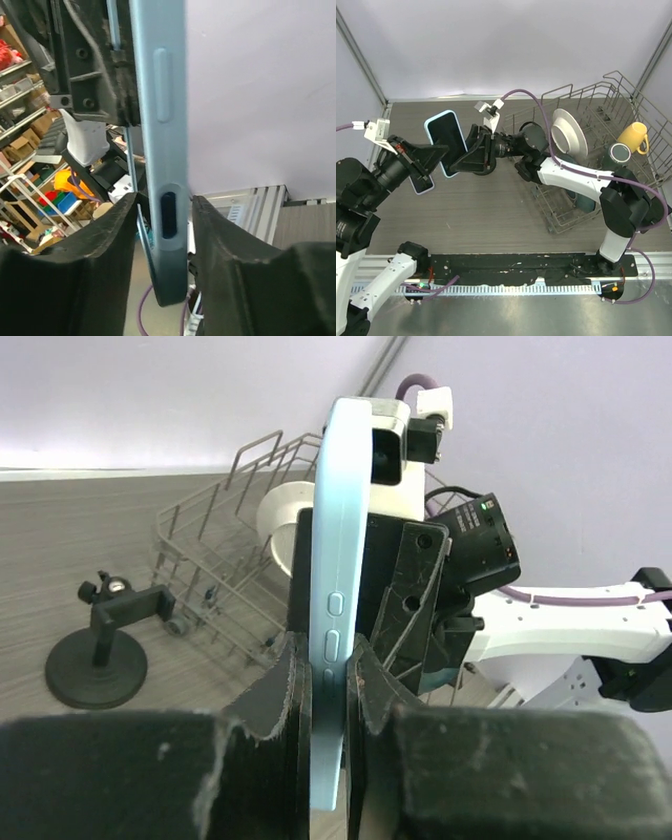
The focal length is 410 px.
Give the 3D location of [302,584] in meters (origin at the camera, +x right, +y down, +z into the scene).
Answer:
(-0.018, -0.003, 0.213)

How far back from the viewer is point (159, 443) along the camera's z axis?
2.591 feet

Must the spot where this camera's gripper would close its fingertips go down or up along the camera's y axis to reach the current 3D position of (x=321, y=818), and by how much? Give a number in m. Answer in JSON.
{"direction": "down", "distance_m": 0.282}

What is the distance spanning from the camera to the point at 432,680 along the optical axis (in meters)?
0.354

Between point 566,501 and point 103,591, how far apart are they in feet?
2.518

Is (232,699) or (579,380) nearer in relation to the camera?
(232,699)

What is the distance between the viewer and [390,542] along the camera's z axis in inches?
8.83

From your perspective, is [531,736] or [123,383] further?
[123,383]

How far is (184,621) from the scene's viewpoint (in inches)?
22.80

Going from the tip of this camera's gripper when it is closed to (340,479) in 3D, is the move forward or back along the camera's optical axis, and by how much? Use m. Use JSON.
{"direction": "back", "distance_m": 0.056}

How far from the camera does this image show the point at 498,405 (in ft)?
2.629

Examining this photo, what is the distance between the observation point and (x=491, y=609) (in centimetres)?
35.9

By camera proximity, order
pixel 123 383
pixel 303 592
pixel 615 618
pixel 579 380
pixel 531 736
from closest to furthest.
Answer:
1. pixel 531 736
2. pixel 303 592
3. pixel 615 618
4. pixel 123 383
5. pixel 579 380

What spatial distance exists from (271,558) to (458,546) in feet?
1.558

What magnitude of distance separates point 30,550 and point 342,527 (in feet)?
2.073

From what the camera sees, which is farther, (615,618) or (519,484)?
(519,484)

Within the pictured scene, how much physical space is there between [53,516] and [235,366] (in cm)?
40.6

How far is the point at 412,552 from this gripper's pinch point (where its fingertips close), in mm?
83

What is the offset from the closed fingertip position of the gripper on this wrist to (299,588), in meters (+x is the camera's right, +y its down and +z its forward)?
(-0.016, -0.019, 0.064)

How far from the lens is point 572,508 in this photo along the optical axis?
2.487ft

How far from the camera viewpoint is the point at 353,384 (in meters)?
0.969

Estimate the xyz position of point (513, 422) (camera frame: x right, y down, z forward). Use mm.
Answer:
(341, -325, 792)

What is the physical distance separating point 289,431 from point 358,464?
0.950 meters

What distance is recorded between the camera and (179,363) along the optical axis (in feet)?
2.233

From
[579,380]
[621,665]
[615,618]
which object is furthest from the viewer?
[579,380]

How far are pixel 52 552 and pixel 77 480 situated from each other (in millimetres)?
165

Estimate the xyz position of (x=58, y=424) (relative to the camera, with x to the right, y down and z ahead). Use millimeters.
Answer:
(-444, -264, 649)
